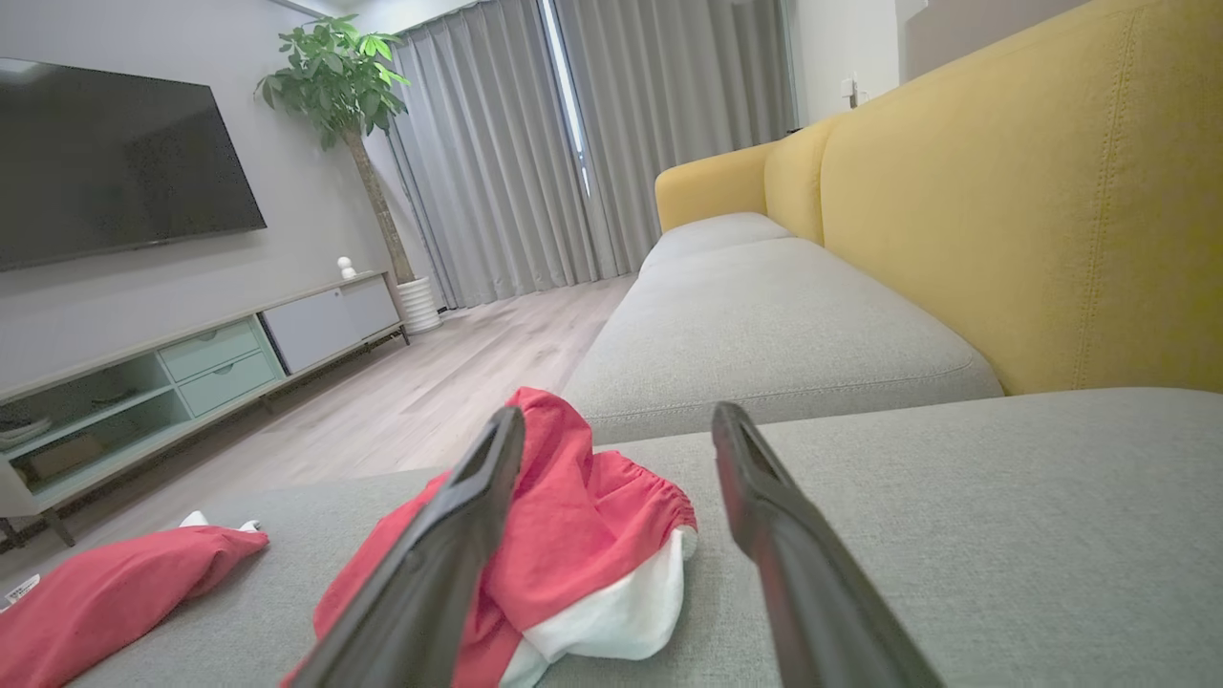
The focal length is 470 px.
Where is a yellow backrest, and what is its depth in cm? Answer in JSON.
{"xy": [1020, 178], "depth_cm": 47.8}
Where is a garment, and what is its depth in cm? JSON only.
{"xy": [579, 593], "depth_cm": 21.0}
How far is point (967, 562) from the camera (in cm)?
23.1
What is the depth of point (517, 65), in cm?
324.3
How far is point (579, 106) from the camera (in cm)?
327.7
